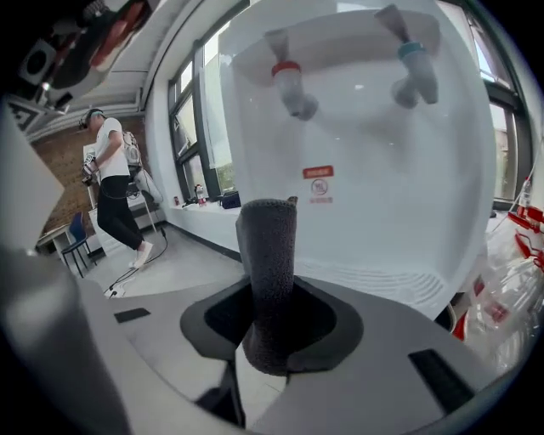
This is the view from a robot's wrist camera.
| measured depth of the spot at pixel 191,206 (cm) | 119.5 |
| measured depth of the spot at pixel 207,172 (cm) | 123.9 |
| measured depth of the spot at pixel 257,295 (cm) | 7.8 |
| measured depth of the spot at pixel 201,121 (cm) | 107.7 |
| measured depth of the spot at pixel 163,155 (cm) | 149.2 |
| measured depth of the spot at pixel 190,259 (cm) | 100.2 |
